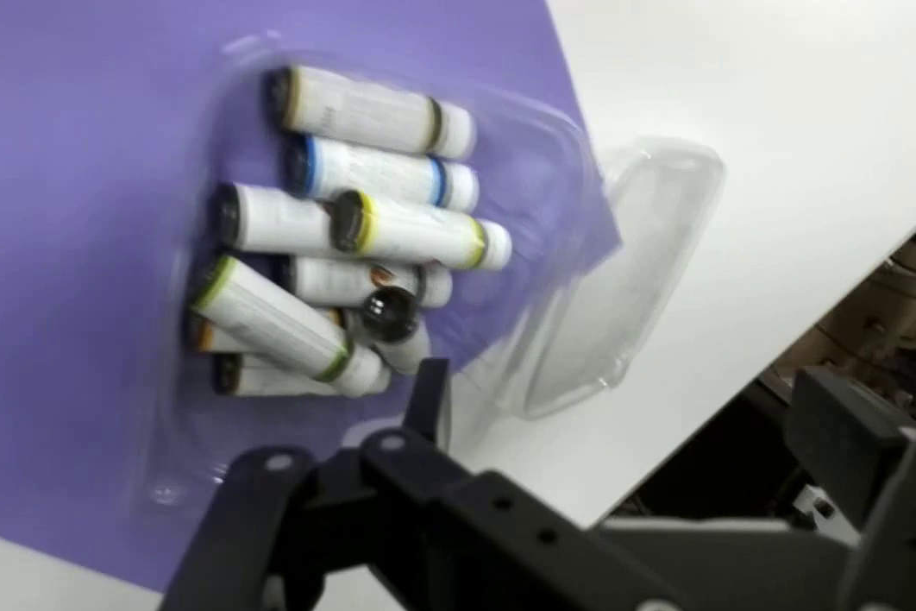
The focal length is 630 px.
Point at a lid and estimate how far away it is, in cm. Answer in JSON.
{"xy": [664, 175], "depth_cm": 37.7}
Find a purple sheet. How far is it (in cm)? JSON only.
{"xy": [82, 80], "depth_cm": 20.2}
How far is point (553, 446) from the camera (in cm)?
48.2
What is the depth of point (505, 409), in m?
0.42
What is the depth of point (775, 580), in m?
0.09
